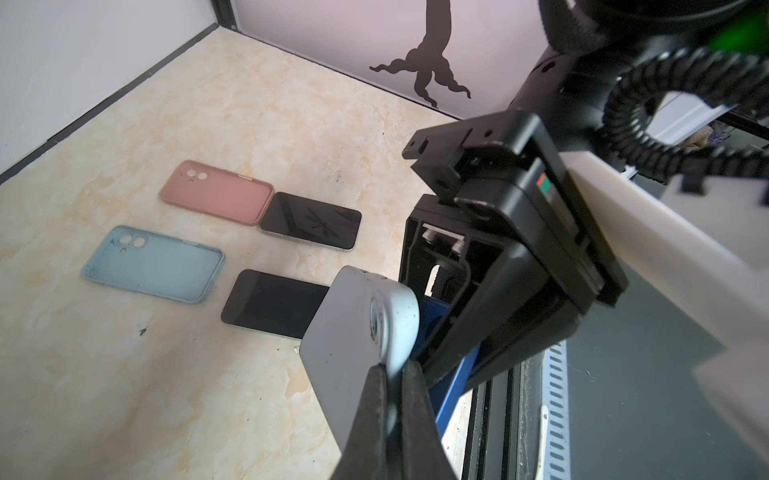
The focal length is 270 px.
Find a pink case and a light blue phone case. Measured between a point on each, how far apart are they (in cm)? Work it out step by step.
Pink case: at (204, 189), depth ≈ 42.1 cm
Light blue phone case: at (140, 261), depth ≈ 35.7 cm
Difference in the image plane ≈ 10.7 cm
Depth difference = 42.1 − 35.7 = 6.4 cm
Distance = √(difference in the image plane² + depth difference²) = √(10.7² + 6.4²) = 12.5 cm
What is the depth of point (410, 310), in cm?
9.4
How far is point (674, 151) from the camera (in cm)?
8.3
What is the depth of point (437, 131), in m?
0.109
